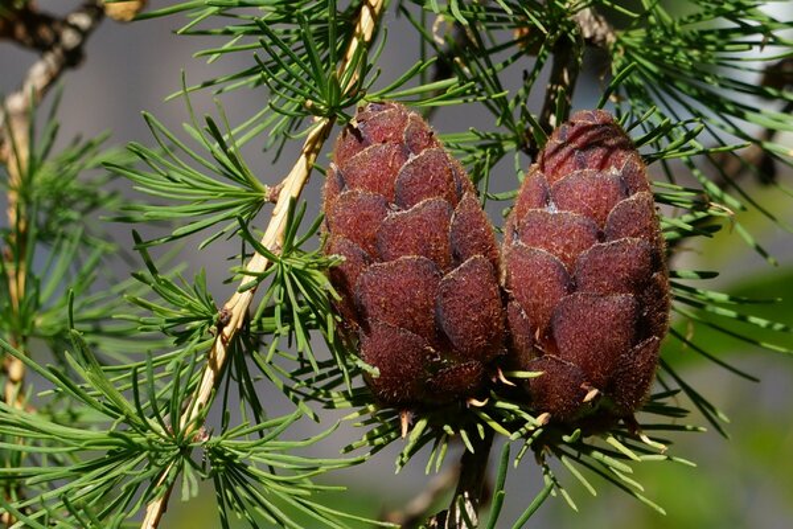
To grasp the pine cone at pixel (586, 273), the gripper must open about 0.6 inches.
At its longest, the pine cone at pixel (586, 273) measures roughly 1.2 inches.
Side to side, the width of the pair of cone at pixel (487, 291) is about 1.4 inches.
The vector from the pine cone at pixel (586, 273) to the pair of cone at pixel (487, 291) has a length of 0.4 inches.
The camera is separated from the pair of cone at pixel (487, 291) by 6.8 inches.
